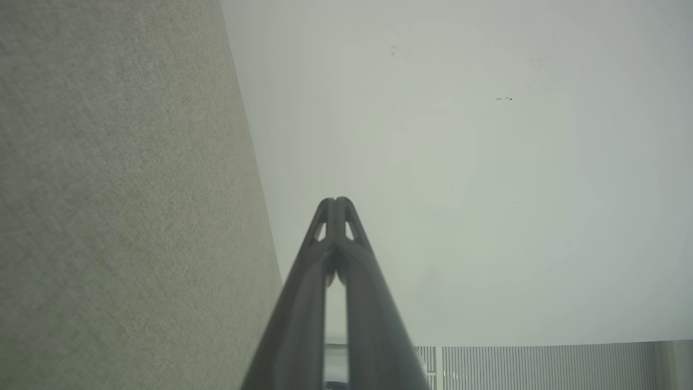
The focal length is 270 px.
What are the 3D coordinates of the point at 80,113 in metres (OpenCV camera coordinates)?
(-0.134, -0.037, 0.129)

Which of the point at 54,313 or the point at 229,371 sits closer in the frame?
the point at 54,313

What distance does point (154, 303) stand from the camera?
0.182 m

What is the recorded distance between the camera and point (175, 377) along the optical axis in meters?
0.206

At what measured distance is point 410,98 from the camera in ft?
1.799

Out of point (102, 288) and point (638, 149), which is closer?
point (102, 288)

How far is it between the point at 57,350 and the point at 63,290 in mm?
30

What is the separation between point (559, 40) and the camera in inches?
18.77

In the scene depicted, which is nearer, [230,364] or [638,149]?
[230,364]

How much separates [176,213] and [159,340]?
0.307 ft

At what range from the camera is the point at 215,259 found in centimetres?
26.0

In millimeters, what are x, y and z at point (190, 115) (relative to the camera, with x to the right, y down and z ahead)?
(-127, -58, 218)

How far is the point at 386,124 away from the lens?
22.73 inches

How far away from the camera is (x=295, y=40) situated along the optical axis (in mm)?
504

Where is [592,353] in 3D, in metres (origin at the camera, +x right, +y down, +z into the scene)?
(0.936, 0.633, 0.931)

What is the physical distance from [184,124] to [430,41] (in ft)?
1.529

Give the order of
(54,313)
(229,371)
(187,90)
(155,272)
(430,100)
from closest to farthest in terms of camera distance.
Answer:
(54,313), (155,272), (187,90), (229,371), (430,100)

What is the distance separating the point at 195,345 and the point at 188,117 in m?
0.198

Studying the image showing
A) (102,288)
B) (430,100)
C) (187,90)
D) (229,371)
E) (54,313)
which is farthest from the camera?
(430,100)

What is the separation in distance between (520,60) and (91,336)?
0.683 metres

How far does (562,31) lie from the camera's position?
0.470m

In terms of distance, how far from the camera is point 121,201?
0.155m

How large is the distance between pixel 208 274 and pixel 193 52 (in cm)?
19.9
